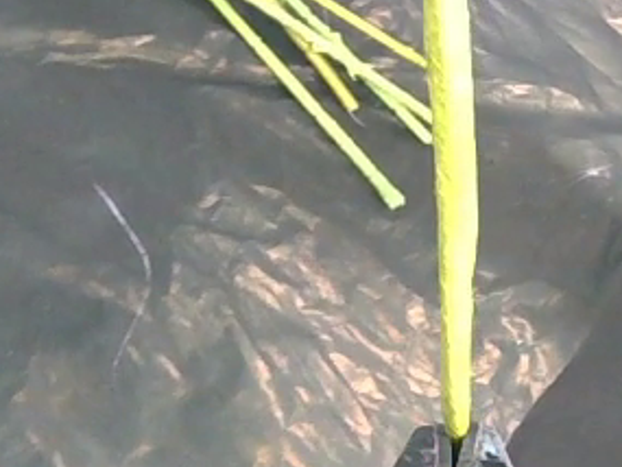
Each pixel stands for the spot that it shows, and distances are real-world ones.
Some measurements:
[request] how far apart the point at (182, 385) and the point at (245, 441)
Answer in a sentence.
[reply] The Euclidean distance from the point at (182, 385) to the point at (245, 441) measures 3.4cm.
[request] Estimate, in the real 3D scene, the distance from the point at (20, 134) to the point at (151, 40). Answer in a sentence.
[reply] The actual distance between the point at (20, 134) and the point at (151, 40) is close to 6.6cm.
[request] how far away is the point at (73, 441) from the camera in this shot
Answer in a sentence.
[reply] From where the picture was taken, the point at (73, 441) is about 33.7cm away.
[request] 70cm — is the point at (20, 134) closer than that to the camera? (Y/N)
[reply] Y.
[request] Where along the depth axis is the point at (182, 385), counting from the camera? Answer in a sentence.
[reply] Along the camera's viewing axis, the point at (182, 385) is 35.0cm out.
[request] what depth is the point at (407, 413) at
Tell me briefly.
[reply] The camera is separated from the point at (407, 413) by 36.7cm.
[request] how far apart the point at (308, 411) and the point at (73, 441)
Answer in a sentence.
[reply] From the point at (308, 411) to the point at (73, 441) it is 9.2cm.
